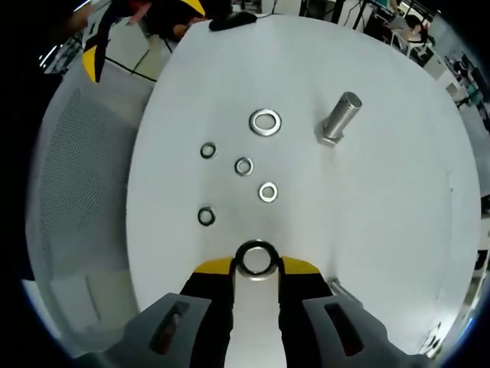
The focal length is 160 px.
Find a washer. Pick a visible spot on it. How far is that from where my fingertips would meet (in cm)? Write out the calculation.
Where the fingertips would meet: pixel (255, 262), depth ~ 12.5 cm
Washer: pixel (264, 111), depth ~ 17.1 cm
Forward = object depth - fingertip depth = 17.1 - 12.5 = 4.6 cm
Right of the fingertips ~ 1.2 cm
Down from the fingertips ~ -14.9 cm
Straight-line distance = sqrt(forward**2 + right**2 + down**2) = sqrt(4.6**2 + 1.2**2 + (-14.9)**2) = 15.6 cm
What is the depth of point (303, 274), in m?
0.078
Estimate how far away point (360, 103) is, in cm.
9.6
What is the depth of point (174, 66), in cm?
20.4
